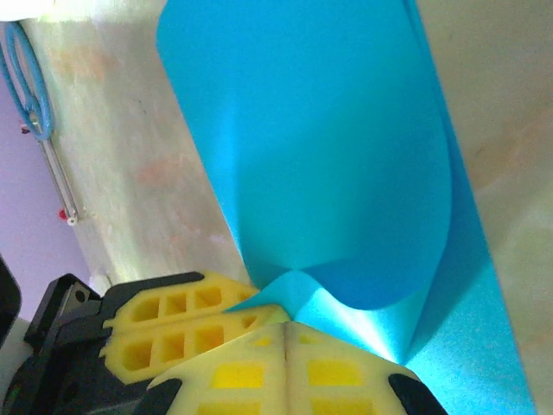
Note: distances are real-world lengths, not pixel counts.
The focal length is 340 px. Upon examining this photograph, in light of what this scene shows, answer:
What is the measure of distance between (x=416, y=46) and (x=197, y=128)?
0.096m

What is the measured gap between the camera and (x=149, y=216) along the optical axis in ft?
0.763

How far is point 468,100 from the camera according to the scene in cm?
6.4

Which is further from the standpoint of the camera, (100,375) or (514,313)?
(100,375)

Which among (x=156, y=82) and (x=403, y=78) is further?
(x=156, y=82)

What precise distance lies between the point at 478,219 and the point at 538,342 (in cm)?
2.8

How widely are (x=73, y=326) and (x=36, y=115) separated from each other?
0.429m

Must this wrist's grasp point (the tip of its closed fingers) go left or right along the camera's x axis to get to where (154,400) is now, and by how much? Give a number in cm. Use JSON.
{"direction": "left", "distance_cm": 2.3}

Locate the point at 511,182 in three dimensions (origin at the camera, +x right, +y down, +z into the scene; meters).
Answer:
(0.044, -0.005, 0.063)

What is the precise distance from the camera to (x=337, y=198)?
9.6 cm

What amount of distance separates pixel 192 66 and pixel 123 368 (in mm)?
109

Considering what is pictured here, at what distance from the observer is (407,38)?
0.068m

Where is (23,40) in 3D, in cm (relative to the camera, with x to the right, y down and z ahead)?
(-27.4, -18.0, 35.8)

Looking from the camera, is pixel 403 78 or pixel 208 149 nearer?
pixel 403 78

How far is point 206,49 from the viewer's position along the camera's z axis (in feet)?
0.385

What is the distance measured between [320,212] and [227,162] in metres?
0.048

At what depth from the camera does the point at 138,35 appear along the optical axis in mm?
159

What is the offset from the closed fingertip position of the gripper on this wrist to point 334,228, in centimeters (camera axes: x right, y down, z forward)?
(1.5, -3.0, 0.8)

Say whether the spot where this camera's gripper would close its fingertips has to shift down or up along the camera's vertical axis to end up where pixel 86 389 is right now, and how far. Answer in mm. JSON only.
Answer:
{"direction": "down", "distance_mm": 22}

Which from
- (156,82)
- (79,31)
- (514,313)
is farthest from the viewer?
(79,31)

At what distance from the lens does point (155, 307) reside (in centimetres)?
13.4

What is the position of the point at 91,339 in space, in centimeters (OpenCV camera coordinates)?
(-6.7, 4.7, 11.9)

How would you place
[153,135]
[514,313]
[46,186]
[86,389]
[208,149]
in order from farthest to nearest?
1. [46,186]
2. [153,135]
3. [208,149]
4. [86,389]
5. [514,313]

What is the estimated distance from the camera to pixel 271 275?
5.34 inches

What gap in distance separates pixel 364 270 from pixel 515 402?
0.146 ft

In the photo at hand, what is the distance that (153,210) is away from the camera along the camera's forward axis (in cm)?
22.2

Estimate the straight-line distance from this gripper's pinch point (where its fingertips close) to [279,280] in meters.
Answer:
0.036
